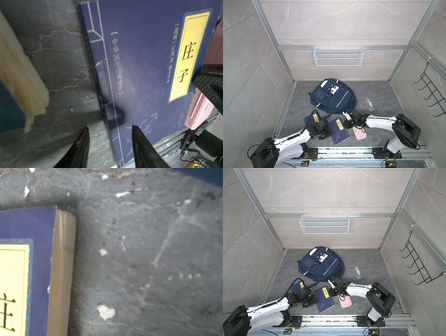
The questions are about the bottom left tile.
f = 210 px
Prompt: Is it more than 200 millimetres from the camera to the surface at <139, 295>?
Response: no

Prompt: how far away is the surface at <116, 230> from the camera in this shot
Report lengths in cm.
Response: 10.5 centimetres.

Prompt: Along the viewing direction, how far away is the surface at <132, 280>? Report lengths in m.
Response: Somewhere near 0.102 metres.

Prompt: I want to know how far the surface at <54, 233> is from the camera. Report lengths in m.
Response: 0.089 metres.

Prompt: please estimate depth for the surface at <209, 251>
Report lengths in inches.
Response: I'd estimate 3.9 inches.

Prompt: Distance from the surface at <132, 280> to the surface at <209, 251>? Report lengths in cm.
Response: Best guess: 3.0 centimetres.

